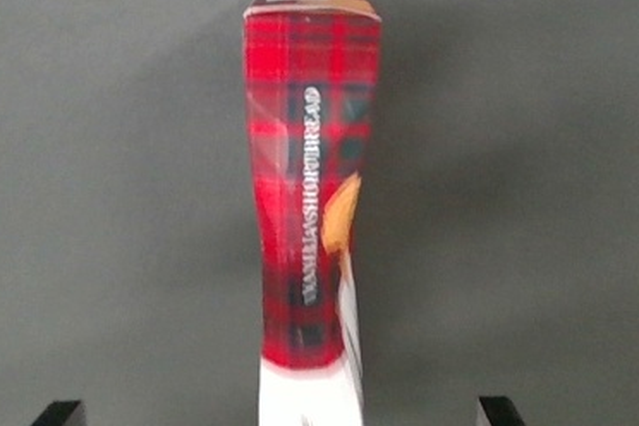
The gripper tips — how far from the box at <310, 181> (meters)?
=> ~0.067 meters
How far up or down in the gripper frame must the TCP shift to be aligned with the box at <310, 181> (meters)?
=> up by 0.048 meters
